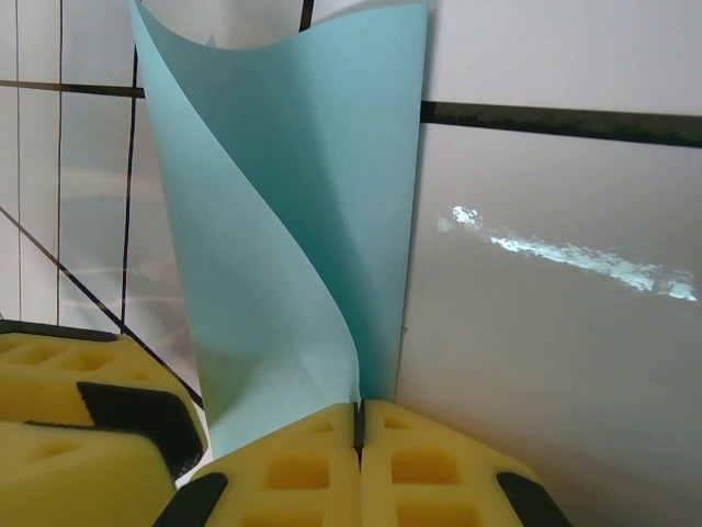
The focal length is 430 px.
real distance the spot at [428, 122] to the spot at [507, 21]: 2.1cm.
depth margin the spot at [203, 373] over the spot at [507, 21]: 5.6cm.
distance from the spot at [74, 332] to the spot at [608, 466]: 11.9cm.
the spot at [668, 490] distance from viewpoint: 6.0cm.
